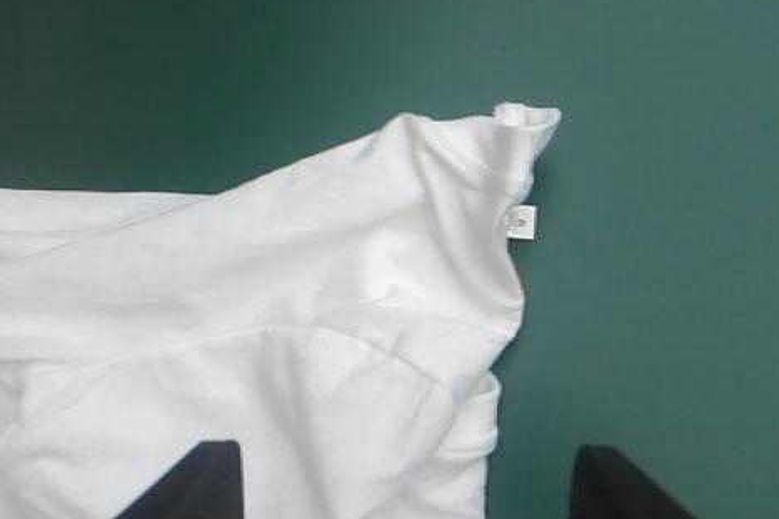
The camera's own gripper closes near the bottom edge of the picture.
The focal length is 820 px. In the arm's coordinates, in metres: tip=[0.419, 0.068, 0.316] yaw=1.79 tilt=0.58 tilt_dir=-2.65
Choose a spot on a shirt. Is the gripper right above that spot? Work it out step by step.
Shirt: pixel (234, 357)
Where the gripper would land: (488, 468)
Error right in the image ≈ -0.114 m
Error up in the image ≈ 0.045 m
Image right, in the arm's axes = (cos(yaw), sin(yaw)) = (cos(1.79), sin(1.79)) = (-0.217, 0.976)
Image up, in the arm's axes = (-sin(yaw), cos(yaw)) = (-0.976, -0.217)
Move = error right * image right + error up * image up = -0.114 * (-0.217, 0.976) + 0.045 * (-0.976, -0.217) = (-0.019, -0.121) m
New position = tip + move = (0.419, 0.068) + (-0.019, -0.121) = (0.400, -0.053) m
Length of the move = sqrt((-0.019)^2 + (-0.121)^2) = 0.122 m
Lined up (within 0.02 m)? 0.122 >= 0.02, so no
